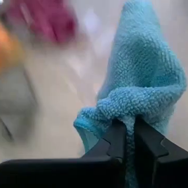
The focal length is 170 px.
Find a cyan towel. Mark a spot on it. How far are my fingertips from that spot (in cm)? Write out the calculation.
Where the fingertips would meet: pixel (129, 123), depth ≈ 10.9 cm
Cyan towel: pixel (120, 104), depth ≈ 9.6 cm
Forward = object depth - fingertip depth = 9.6 - 10.9 = -1.3 cm
Right of the fingertips ≈ -0.6 cm
Down from the fingertips ≈ -1.3 cm
Distance = sqrt(forward^2 + right^2 + down^2) = sqrt((-1.3)^2 + (-0.6)^2 + (-1.3)^2) = 1.9 cm
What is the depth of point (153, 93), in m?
0.098
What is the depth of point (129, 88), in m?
0.103
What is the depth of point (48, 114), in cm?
33.0
